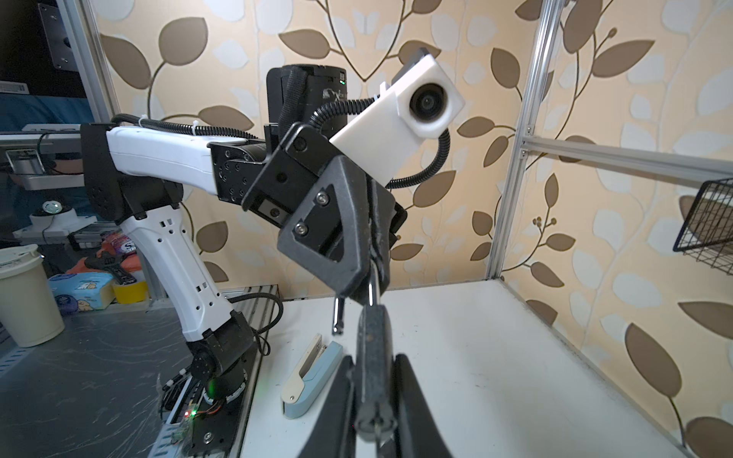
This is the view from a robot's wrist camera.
Now find how far the padlock at pixel (370,295) is from the spot at pixel (532,254). I need it in cm. Return JSON.
=> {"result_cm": 81.5}
What is the distance between the camera and the silver steel shackle at pixel (337,313)? I need it in cm. Return JSON.
=> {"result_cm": 10.9}
the camera and the padlock at pixel (370,295) more than 4 centimetres apart? Return JSON.
=> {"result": true}
Which one is deeper in the image, the spot at pixel (553,59) or the spot at pixel (667,105)? Return JSON.
=> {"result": "spot at pixel (553,59)"}
Checking: how far is the silver steel shackle at pixel (337,313) from the spot at pixel (541,152)? I need it in cm. Return JSON.
=> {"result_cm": 81.2}
From the camera's point of view, is the spot at pixel (532,254) or the spot at pixel (139,51) farther away? Return JSON.
=> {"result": "spot at pixel (532,254)"}
Estimate the camera's range to the spot at pixel (199,101). I need it in cm. Return JSON.
=> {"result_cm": 58.3}
How far away from the viewer does the spot at pixel (541,152) sit? I need it in cm. Return JSON.
=> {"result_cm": 72.4}
